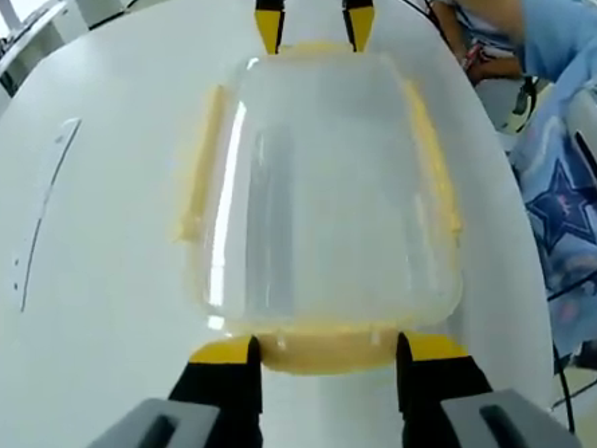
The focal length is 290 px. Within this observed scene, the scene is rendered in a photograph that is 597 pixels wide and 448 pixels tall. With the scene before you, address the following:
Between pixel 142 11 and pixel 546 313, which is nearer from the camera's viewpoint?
pixel 546 313

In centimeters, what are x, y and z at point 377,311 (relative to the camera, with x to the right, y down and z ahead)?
(4.8, 5.5, 16.5)

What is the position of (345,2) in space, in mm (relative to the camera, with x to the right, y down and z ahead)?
(30, -160, 157)

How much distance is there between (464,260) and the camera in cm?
18.9

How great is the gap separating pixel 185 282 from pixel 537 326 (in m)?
0.284

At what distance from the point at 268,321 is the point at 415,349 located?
103mm

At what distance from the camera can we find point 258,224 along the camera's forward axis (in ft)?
0.662

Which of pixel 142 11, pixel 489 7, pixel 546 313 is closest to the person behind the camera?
pixel 546 313

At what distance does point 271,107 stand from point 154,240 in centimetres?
15.5

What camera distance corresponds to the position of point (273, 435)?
155 mm

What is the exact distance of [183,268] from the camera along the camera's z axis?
0.210 meters

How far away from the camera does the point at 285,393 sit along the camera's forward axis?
0.167 metres

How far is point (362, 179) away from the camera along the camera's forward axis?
0.674 feet

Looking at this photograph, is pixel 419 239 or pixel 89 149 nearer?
pixel 419 239

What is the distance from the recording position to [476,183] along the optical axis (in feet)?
0.699

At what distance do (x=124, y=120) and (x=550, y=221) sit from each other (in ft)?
1.684

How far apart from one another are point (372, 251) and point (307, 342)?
0.093 m

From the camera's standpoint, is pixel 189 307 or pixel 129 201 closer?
pixel 189 307

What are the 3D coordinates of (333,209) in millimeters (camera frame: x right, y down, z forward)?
(25, -10, 199)

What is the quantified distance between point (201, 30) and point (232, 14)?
6.5 centimetres

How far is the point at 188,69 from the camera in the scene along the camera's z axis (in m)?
0.319

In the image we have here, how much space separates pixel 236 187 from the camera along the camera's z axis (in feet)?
0.711

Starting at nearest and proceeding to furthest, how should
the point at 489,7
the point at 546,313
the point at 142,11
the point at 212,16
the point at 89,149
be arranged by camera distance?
the point at 546,313, the point at 489,7, the point at 89,149, the point at 212,16, the point at 142,11
